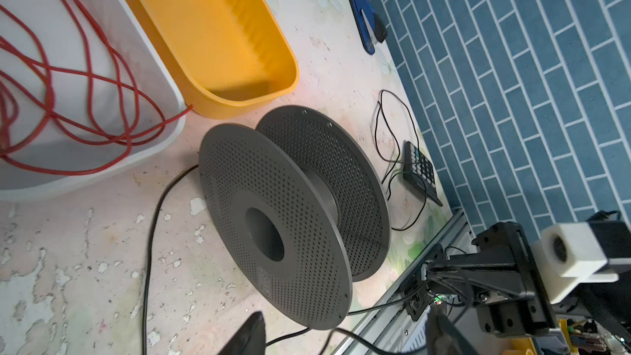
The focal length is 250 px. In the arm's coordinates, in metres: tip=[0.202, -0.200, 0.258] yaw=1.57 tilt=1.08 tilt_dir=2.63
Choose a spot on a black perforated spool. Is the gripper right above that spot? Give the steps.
Black perforated spool: pixel (323, 149)
Going straight down, the gripper lands at: (182, 305)
Gap right in the picture ≈ 0.073 m
Gap up in the picture ≈ 0.143 m
Picture right, in the arm's axes = (cos(yaw), sin(yaw)) = (cos(1.57), sin(1.57)) = (0.001, 1.000)
Picture up, in the arm's axes = (-sin(yaw), cos(yaw)) = (-1.000, 0.001)
Move = gap right * picture right + gap up * picture up = 0.073 * (0.001, 1.000) + 0.143 * (-1.000, 0.001) = (-0.143, 0.073) m
Target = tip + move = (0.202, -0.200) + (-0.143, 0.073) = (0.059, -0.127) m
Distance to move = sqrt((-0.143)^2 + 0.073^2) = 0.161 m
Lined up (within 0.02 m)? 0.161 >= 0.02, so no
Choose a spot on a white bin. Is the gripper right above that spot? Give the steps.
White bin: pixel (55, 148)
Going straight down, the gripper lands at: (182, 305)
Gap right in the picture ≈ -0.131 m
Gap up in the picture ≈ 0.126 m
Picture right, in the arm's axes = (cos(yaw), sin(yaw)) = (cos(1.57), sin(1.57)) = (0.001, 1.000)
Picture up, in the arm's axes = (-sin(yaw), cos(yaw)) = (-1.000, 0.001)
Move = gap right * picture right + gap up * picture up = -0.131 * (0.001, 1.000) + 0.126 * (-1.000, 0.001) = (-0.126, -0.131) m
Target = tip + move = (0.202, -0.200) + (-0.126, -0.131) = (0.076, -0.331) m
Distance to move = sqrt((-0.126)^2 + (-0.131)^2) = 0.182 m
Lined up (within 0.02 m)? 0.182 >= 0.02, so no
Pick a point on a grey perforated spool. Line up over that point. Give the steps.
Grey perforated spool: pixel (251, 177)
Going straight down, the gripper lands at: (182, 305)
Gap right in the picture ≈ 0.003 m
Gap up in the picture ≈ 0.094 m
Picture right, in the arm's axes = (cos(yaw), sin(yaw)) = (cos(1.57), sin(1.57)) = (0.001, 1.000)
Picture up, in the arm's axes = (-sin(yaw), cos(yaw)) = (-1.000, 0.001)
Move = gap right * picture right + gap up * picture up = 0.003 * (0.001, 1.000) + 0.094 * (-1.000, 0.001) = (-0.094, 0.003) m
Target = tip + move = (0.202, -0.200) + (-0.094, 0.003) = (0.108, -0.197) m
Distance to move = sqrt((-0.094)^2 + 0.003^2) = 0.094 m
Lined up already (within 0.02 m)? 0.094 >= 0.02, so no
